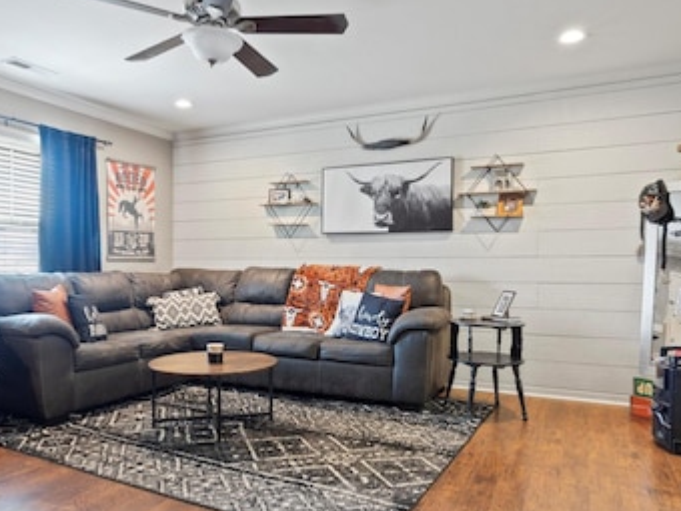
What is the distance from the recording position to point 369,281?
462 cm

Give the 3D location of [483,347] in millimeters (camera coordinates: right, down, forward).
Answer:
(1202, 791, 4576)

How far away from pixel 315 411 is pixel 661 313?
2578 millimetres

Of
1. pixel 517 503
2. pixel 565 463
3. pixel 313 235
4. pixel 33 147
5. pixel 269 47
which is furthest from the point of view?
pixel 313 235

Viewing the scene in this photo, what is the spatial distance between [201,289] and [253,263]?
2.16ft

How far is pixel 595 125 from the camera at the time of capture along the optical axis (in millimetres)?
4325

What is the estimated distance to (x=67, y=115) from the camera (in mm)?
4756

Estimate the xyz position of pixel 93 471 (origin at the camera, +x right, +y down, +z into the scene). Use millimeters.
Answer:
(-1253, 1093, 2573)

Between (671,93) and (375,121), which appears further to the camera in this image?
(375,121)

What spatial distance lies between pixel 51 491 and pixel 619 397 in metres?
3.90

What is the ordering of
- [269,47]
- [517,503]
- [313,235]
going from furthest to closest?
1. [313,235]
2. [269,47]
3. [517,503]

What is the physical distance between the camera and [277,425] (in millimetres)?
3363

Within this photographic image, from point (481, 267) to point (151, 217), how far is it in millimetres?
3444

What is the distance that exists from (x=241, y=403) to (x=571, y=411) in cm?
242

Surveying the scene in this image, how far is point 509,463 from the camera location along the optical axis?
2.86 m

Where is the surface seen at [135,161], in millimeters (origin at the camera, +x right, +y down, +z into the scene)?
(-2161, -977, 5482)

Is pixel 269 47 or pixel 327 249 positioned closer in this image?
pixel 269 47

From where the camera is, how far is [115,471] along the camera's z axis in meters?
2.57

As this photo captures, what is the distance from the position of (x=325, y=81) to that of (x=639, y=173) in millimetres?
2520

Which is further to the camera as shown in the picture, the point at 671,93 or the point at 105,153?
the point at 105,153

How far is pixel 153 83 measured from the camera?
4.38 metres

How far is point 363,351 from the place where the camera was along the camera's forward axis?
3.88m

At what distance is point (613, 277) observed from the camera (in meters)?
4.21
